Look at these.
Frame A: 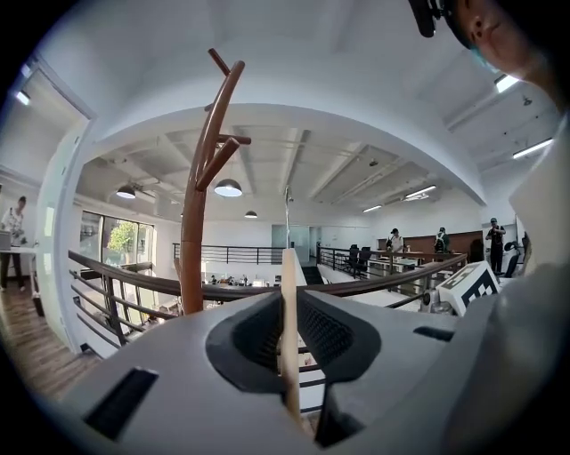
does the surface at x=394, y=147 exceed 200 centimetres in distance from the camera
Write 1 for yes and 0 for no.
0
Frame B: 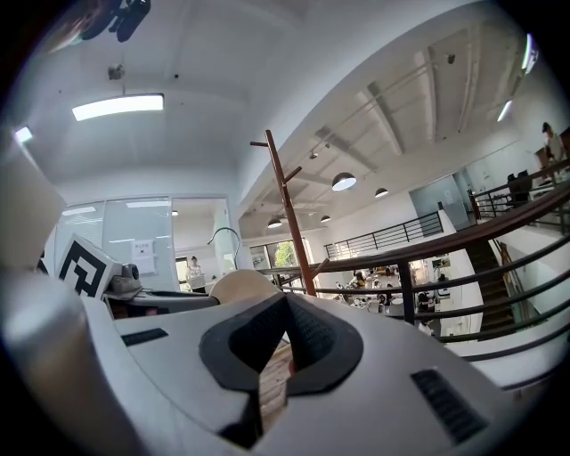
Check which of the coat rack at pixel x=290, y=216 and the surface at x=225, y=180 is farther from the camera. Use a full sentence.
When the coat rack at pixel x=290, y=216 and the surface at x=225, y=180 are compared by camera distance, the farther is the surface at x=225, y=180.
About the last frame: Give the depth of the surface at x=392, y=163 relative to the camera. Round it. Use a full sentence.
The z-distance from the camera to the surface at x=392, y=163 is 403 centimetres.
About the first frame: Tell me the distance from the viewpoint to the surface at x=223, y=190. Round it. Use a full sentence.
Judging by eye, the surface at x=223, y=190 is 228 centimetres from the camera.
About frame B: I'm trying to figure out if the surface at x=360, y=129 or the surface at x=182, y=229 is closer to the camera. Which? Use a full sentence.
In the comparison between the surface at x=360, y=129 and the surface at x=182, y=229, the closer to the camera is the surface at x=360, y=129.
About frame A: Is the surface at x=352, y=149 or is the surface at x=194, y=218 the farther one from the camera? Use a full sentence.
Of the pair the surface at x=352, y=149 and the surface at x=194, y=218, the one farther out is the surface at x=352, y=149.
